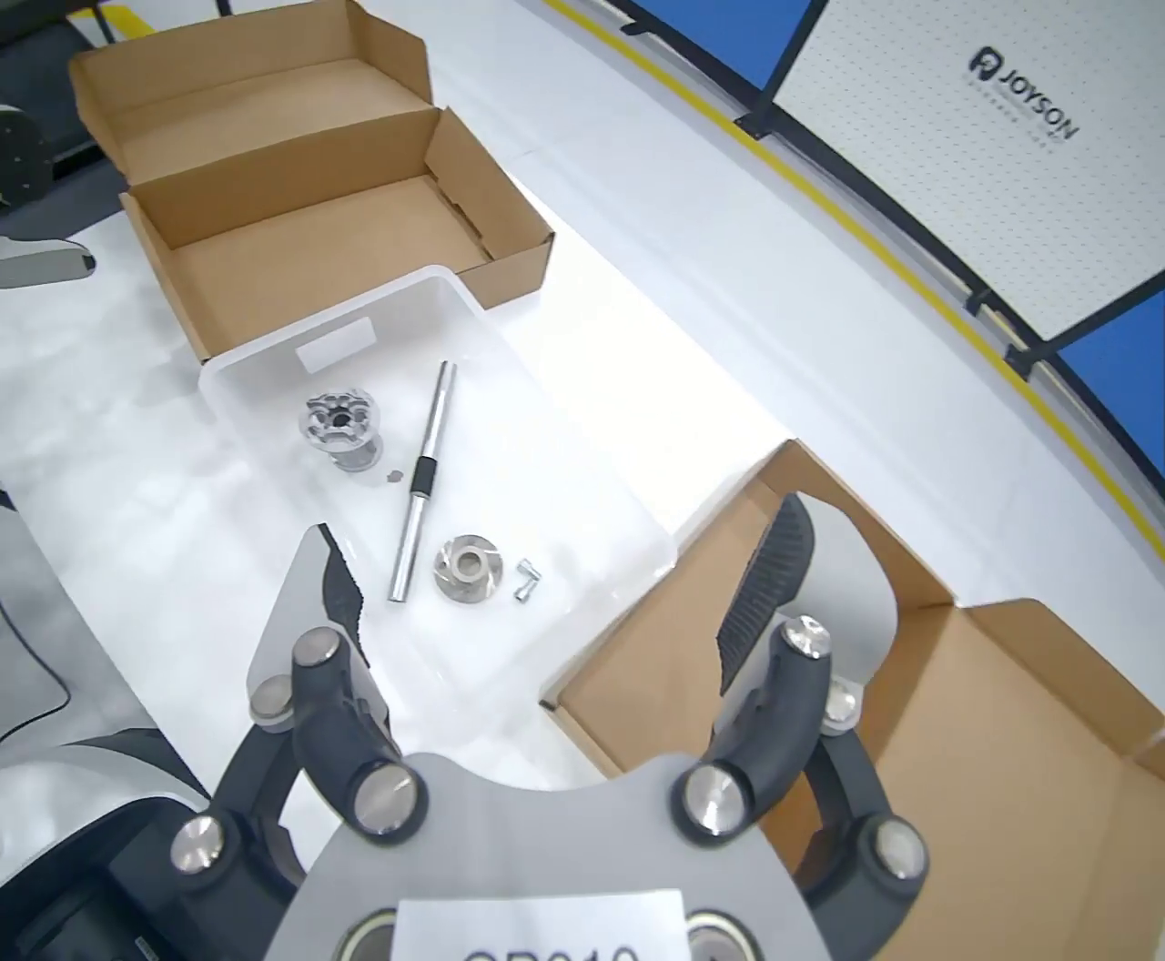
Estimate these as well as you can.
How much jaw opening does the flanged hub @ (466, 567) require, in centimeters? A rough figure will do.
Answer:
5 centimeters
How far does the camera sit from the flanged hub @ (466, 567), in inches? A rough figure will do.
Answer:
14 inches
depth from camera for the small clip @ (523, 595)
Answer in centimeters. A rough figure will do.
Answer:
35 centimeters
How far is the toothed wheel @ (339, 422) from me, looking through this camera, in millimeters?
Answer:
331 millimeters
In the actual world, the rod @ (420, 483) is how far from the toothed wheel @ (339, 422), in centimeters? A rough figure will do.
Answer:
8 centimeters
